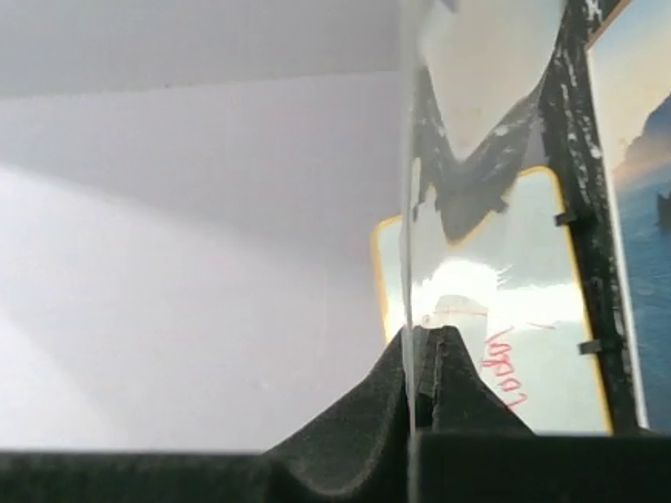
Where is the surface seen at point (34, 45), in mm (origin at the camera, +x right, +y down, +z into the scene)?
(-349, -244, 872)

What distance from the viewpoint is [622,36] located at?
590mm

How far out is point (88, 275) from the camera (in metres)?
0.933

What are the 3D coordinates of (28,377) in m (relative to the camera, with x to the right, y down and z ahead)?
(-0.374, 0.157, 0.910)

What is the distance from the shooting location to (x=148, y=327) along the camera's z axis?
916 mm

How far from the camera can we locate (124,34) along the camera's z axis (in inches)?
33.84

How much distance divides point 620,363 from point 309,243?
0.440m

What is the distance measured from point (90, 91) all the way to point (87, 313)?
30.2 cm

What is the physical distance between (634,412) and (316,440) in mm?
665

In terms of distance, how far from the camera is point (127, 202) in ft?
3.121

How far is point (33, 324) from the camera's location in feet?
3.029

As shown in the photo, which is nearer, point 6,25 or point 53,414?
point 6,25

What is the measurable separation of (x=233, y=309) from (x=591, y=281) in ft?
1.514

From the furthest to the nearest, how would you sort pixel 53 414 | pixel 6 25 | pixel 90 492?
pixel 53 414
pixel 6 25
pixel 90 492

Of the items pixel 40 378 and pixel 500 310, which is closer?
pixel 500 310

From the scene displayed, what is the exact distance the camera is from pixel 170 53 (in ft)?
2.959

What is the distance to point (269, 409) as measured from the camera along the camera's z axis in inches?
34.79
